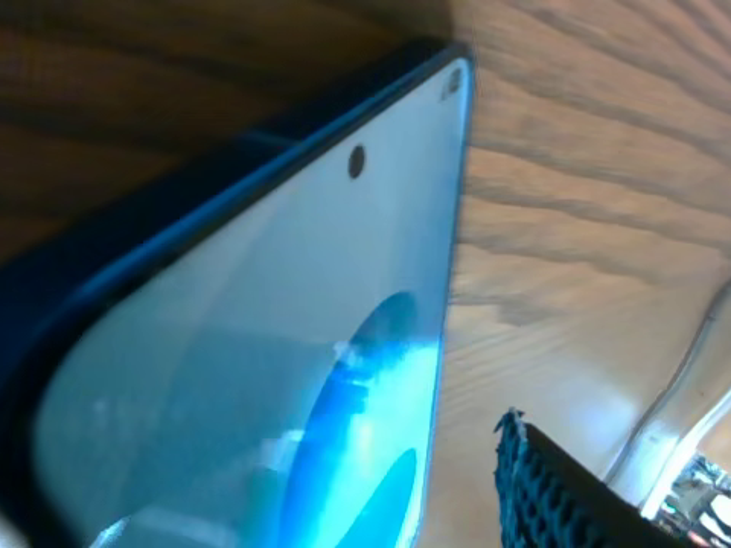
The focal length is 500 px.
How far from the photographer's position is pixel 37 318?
51mm

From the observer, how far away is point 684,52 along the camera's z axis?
4.53 inches

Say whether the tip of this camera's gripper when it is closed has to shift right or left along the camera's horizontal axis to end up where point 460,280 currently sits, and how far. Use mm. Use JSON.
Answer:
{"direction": "right", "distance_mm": 19}

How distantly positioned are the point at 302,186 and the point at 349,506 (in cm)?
7.0

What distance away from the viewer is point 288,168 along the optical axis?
0.061 metres

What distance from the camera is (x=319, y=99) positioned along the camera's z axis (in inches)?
2.58

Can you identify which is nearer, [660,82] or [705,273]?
[660,82]

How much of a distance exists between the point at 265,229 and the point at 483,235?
2.26 inches

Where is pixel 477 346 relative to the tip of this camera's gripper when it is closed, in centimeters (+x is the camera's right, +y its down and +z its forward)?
(2.7, -1.5, 3.1)

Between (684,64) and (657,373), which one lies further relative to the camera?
(657,373)

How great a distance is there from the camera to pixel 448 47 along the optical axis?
7.4 cm

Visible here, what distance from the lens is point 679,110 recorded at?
0.421 feet

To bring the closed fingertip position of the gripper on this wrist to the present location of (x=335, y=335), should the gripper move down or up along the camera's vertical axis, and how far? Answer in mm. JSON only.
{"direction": "up", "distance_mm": 24}

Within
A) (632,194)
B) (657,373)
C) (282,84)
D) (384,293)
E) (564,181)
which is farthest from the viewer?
(657,373)

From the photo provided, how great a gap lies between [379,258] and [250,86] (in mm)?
32

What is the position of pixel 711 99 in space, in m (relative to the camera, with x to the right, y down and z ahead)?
(0.099, -0.050, 0.137)

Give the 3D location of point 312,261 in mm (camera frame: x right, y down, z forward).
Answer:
(-7, -2, 68)

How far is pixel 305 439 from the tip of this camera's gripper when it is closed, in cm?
1.9

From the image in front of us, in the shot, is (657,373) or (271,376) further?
(657,373)

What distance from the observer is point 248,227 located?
0.059 meters

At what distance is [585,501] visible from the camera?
6.4 cm

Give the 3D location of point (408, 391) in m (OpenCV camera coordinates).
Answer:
(0.009, 0.025, 0.103)

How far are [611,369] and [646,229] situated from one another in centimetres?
7.8

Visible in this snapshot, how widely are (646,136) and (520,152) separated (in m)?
0.051

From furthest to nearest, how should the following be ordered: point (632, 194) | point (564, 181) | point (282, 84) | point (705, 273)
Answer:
point (705, 273) > point (632, 194) > point (564, 181) > point (282, 84)

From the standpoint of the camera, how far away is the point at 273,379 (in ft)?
0.234
